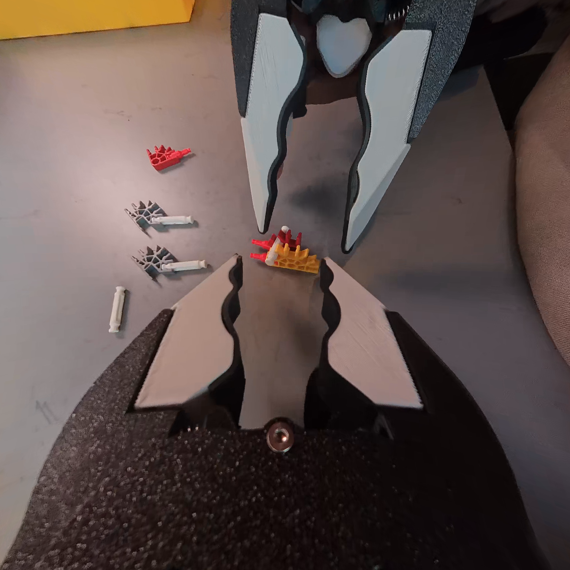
- Depth to the point at (x=315, y=101), please.
- 16.7cm.
- Under 7.3cm from the camera, the point at (x=398, y=248)? (Y/N)
- N.
- What's the length of the vector from the point at (x=381, y=285) to the point at (x=565, y=125)?
- 15.1cm.
- Which would the camera see as farther away: the point at (x=381, y=285) or the point at (x=244, y=173)?
- The point at (x=244, y=173).
- What distance is the point at (x=565, y=125) from the camera at?
- 15.2cm.
- Which is farther out, the point at (x=458, y=303) or the point at (x=128, y=157)?
- The point at (x=128, y=157).
